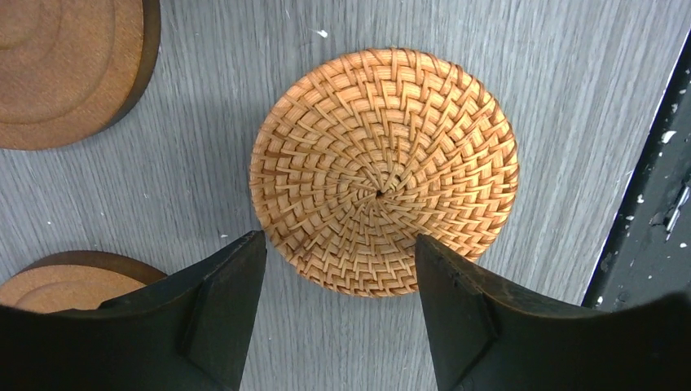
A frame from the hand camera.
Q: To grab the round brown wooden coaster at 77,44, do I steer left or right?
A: Left.
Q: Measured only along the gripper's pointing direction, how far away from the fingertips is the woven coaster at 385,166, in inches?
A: 0.6 in.
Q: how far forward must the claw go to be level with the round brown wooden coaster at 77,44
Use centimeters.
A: 3.3 cm.
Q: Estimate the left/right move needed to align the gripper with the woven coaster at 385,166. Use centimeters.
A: Right by 1.8 cm.
